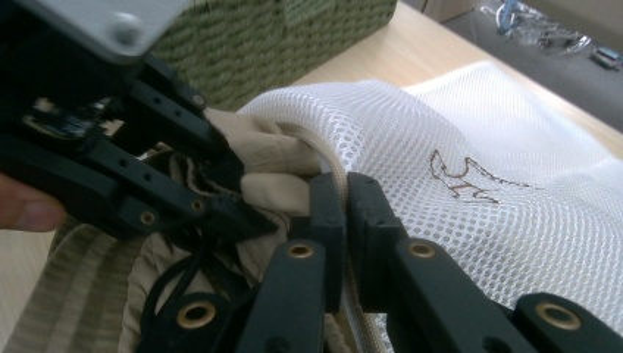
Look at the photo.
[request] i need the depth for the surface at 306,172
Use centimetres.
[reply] 12.0 centimetres
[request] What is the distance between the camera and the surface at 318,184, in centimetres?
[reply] 9.5 centimetres
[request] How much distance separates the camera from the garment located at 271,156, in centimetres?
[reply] 11.9 centimetres
